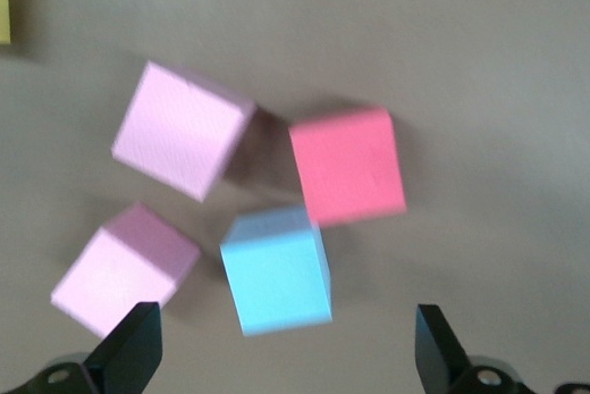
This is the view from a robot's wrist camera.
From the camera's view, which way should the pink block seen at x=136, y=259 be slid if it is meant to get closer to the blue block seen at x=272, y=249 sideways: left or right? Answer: Right.
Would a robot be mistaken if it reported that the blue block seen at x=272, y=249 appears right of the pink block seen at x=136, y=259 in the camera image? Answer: No.
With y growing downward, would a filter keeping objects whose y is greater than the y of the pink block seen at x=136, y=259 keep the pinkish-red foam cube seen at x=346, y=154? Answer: No.
